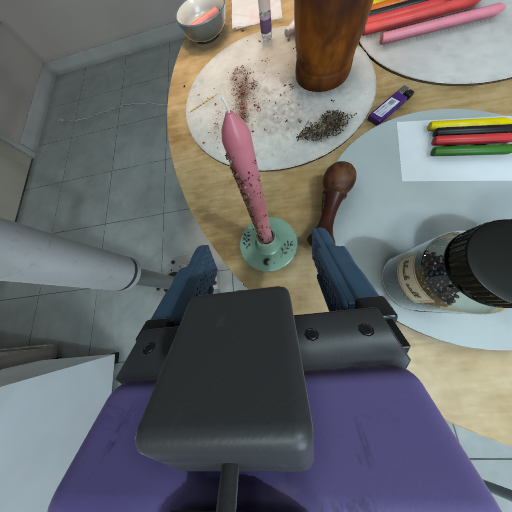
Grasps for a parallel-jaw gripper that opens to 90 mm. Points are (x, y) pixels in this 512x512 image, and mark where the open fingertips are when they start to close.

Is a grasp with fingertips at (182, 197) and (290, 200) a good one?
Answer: No

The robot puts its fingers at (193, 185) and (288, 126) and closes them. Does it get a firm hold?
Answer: Yes

